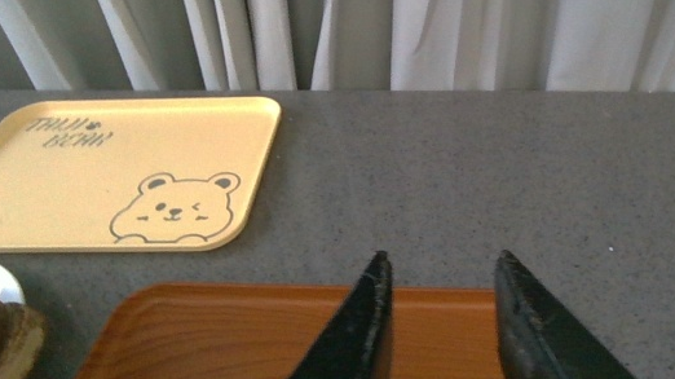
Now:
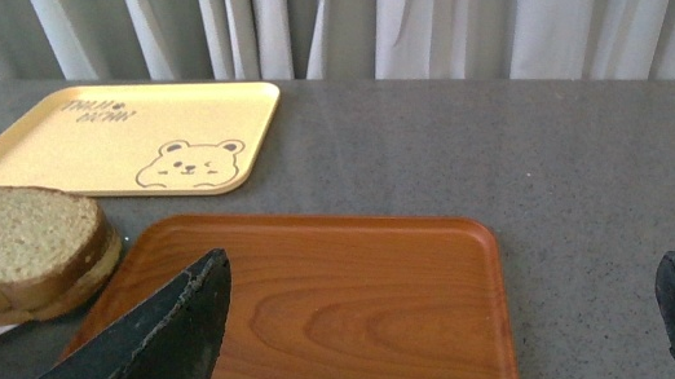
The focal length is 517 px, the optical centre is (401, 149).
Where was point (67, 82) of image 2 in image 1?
[37, 93]
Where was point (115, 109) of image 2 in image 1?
[89, 130]
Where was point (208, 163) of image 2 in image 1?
[197, 205]
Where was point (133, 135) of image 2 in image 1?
[109, 165]
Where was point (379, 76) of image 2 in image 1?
[395, 87]
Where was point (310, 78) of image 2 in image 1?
[316, 88]
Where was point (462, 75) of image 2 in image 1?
[491, 86]
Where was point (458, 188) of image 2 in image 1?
[498, 241]
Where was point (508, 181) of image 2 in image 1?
[558, 232]
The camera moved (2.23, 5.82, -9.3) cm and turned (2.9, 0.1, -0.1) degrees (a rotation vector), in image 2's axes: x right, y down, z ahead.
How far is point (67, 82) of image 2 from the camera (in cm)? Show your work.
Same point in image 1: (37, 93)
Lens distortion: small
With the camera's turn undone = (37, 93) rotated by (-2.9, -0.1, 0.1) degrees = (37, 119)
Parallax in y = 119 - 82 = 37 px
Pixels from centre = 119 - 149 = -30 px
Depth = (focal length × move down - pixels from centre × move ahead) / parallax = (517 × 5.82 - (-30) × (-9.3)) / 37 = (3008.94 - 279) / 37 = 2729.94 / 37 = 73.8 cm
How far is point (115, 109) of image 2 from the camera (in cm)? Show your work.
Same point in image 1: (89, 130)
Lens distortion: small
With the camera's turn undone = (89, 130) rotated by (-2.9, -0.1, 0.1) degrees = (88, 156)
Parallax in y = 156 - 109 = 47 px
Pixels from centre = 156 - 149 = 7 px
Depth = (focal length × move down - pixels from centre × move ahead) / parallax = (517 × 5.82 - 7 × (-9.3)) / 47 = (3008.94 - (-65.1)) / 47 = 3074.04 / 47 = 65.4 cm
